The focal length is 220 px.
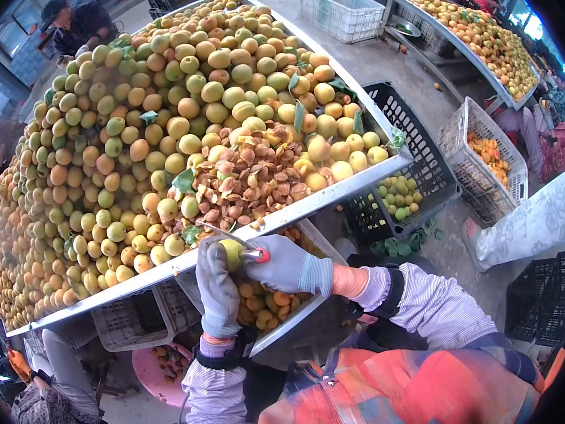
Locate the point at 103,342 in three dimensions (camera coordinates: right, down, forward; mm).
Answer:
(-605, 453, 445)

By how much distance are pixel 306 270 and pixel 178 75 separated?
431 mm

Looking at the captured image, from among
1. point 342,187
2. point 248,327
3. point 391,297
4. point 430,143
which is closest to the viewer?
point 391,297

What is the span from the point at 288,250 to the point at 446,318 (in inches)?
9.28

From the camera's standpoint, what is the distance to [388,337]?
34.8cm

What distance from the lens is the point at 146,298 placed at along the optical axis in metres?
0.714

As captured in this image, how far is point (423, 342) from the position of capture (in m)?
0.232

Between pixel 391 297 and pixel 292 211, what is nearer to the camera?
pixel 391 297

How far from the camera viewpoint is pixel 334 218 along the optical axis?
0.829m

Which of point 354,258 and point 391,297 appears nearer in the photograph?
point 391,297

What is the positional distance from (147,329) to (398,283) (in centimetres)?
97.7

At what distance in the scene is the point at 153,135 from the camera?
348mm

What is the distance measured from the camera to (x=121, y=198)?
405 millimetres

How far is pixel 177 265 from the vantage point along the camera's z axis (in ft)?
1.078

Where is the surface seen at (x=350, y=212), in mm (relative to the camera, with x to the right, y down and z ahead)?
(258, 4, 799)

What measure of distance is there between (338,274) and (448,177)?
2.048 feet

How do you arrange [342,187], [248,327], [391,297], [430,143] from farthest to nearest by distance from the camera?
[430,143] > [342,187] > [248,327] > [391,297]

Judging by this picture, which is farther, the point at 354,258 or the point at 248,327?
the point at 354,258

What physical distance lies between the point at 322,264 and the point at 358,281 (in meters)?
0.052

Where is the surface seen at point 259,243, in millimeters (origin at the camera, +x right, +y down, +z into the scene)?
(-29, 41, 281)

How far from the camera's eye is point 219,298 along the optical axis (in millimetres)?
241

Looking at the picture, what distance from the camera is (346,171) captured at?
1.236 ft

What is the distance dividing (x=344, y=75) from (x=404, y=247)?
685 mm
